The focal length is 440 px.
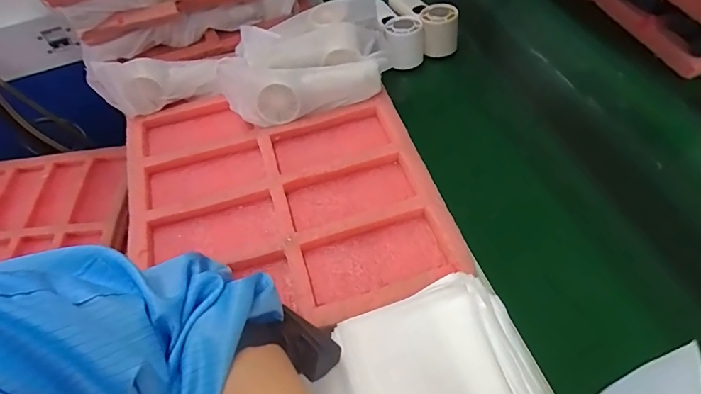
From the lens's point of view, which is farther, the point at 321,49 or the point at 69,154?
the point at 69,154

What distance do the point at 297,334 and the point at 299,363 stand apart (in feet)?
0.075

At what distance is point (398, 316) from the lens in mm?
389

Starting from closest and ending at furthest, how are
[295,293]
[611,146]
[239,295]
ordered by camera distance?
[239,295], [295,293], [611,146]

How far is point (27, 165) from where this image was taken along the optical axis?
2.718 ft

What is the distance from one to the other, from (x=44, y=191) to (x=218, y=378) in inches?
28.25

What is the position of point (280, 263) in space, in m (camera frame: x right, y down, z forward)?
(-0.072, 0.069, 0.461)

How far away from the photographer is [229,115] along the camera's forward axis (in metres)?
0.599

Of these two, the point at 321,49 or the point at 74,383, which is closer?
the point at 74,383

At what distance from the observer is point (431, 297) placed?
393mm

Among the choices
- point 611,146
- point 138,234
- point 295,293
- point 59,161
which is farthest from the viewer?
point 59,161

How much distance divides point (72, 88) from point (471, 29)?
77.0cm

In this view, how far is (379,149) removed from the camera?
519mm

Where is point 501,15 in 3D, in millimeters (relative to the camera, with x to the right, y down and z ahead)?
(256, -308, 754)

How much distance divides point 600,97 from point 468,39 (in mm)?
238

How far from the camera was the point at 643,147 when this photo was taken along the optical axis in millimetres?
642

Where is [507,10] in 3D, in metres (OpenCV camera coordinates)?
(0.268, -0.319, 0.758)

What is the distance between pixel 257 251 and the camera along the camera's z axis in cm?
45.5

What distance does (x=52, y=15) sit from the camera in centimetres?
75.5

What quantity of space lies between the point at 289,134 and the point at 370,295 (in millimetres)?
240

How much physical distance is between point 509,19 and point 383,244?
509 mm

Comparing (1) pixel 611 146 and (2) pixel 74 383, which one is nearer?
(2) pixel 74 383

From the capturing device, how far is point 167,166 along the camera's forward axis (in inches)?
21.22
